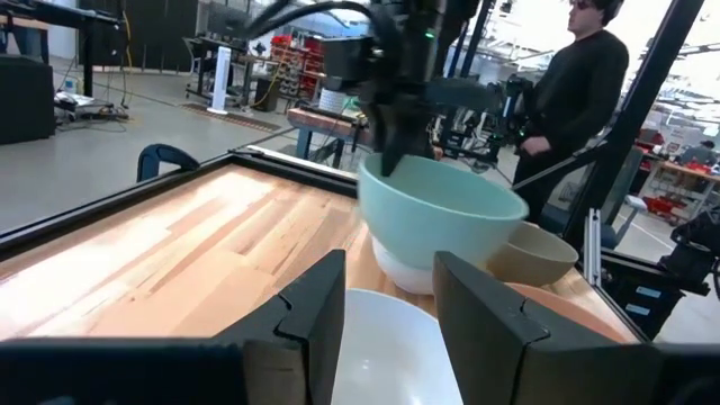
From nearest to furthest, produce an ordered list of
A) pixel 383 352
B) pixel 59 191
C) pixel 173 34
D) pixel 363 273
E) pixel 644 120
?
pixel 383 352
pixel 363 273
pixel 644 120
pixel 59 191
pixel 173 34

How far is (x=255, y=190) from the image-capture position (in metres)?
0.668

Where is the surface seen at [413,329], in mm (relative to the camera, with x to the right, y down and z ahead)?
(43, 104, 307)

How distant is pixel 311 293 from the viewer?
0.250ft

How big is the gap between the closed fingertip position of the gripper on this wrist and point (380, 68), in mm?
254

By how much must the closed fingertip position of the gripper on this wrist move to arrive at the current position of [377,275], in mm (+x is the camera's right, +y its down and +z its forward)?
(10, 75, 383)

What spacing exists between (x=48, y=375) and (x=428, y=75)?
1.055 ft

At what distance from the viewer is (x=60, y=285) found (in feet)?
1.084

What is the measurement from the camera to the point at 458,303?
0.085 m

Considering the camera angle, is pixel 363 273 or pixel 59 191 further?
pixel 59 191

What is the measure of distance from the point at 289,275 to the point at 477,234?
24.1cm

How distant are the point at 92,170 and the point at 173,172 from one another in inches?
105.03

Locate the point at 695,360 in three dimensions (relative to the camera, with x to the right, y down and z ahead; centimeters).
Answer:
(3.3, 1.5, 3.6)

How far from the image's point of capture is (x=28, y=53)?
3.042 metres

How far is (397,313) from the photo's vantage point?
1.018 feet

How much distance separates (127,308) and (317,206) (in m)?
0.381

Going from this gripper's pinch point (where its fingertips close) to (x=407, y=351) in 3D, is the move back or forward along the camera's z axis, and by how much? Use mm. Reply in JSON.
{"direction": "forward", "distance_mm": 198}

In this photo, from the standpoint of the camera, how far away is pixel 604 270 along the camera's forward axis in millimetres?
754

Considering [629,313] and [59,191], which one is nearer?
[629,313]

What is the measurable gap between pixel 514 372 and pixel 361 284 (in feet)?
1.334

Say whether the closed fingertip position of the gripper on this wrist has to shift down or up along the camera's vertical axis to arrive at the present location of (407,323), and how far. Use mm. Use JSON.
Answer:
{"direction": "down", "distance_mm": 81}

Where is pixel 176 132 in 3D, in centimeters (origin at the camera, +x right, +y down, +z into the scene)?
(-206.2, -81.4, 400.8)

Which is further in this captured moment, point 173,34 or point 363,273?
point 173,34

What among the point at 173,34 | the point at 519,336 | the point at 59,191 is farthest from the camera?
the point at 173,34

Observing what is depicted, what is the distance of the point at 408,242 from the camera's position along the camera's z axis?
1.025 feet

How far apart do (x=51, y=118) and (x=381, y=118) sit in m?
3.740

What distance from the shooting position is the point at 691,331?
2.448m
